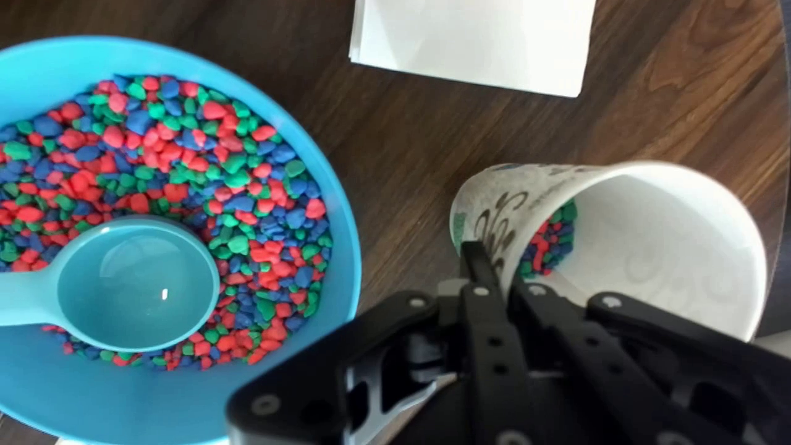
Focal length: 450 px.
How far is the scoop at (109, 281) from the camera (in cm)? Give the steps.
True size ~ 5.5 cm
Edges: (109, 221), (109, 349)
Size in the image = 349 - 221 = 128 px
Depth = focal length * true size / size in the image = 450 * 5.5 / 128 = 19.3 cm
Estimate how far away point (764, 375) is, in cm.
9.3
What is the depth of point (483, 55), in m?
0.235
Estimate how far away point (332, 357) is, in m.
0.098
